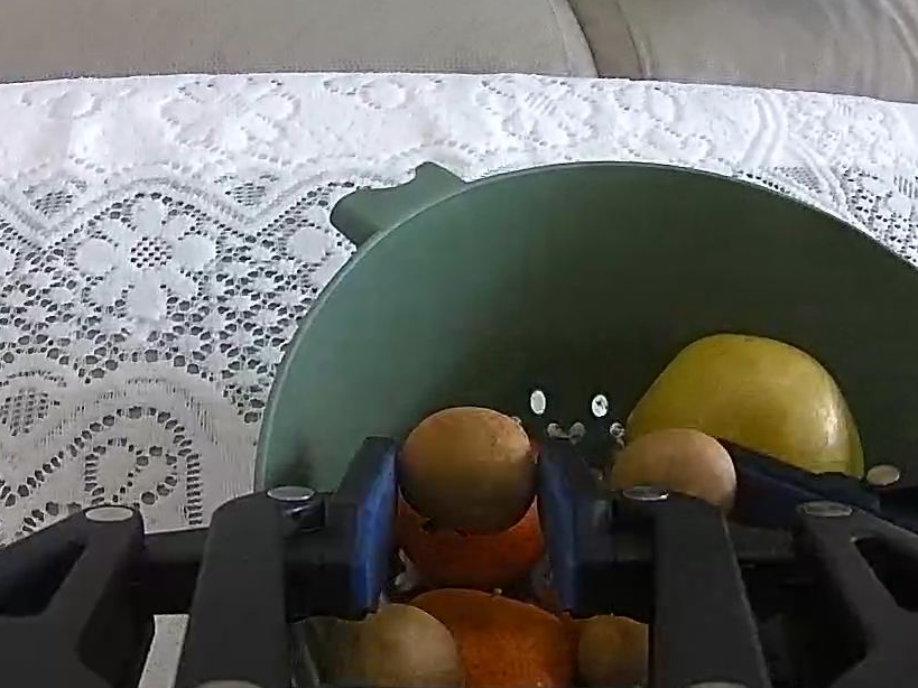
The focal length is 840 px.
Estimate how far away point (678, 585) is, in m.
0.08
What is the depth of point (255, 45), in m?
0.39
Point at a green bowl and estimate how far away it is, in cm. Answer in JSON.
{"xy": [562, 284], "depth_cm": 23.2}
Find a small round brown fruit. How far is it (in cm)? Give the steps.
Location: (469, 461)
Endpoints: (466, 408), (466, 531)
Apparent size = 531 − 408 = 123 px
Actual size ≈ 2.3 cm
Distance from the camera = focal length × actual size ÷ apparent size = 840 × 2.3 ÷ 123 = 15.7 cm
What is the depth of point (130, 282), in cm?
26.6
